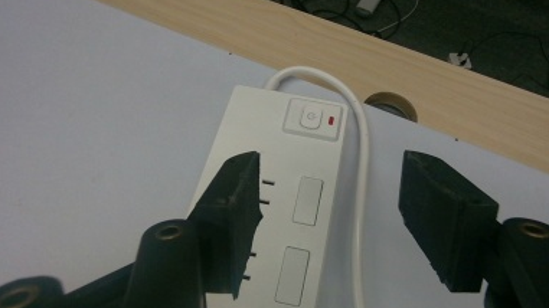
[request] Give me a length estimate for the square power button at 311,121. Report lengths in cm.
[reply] Roughly 3.8 centimeters at its longest.
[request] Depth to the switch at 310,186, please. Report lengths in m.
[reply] Its depth is about 0.194 meters.
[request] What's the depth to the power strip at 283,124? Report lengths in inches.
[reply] Around 8.4 inches.
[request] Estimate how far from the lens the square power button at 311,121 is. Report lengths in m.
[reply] The depth is 0.213 meters.
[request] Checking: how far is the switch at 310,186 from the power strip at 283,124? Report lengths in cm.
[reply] I'd say 4.8 centimeters.
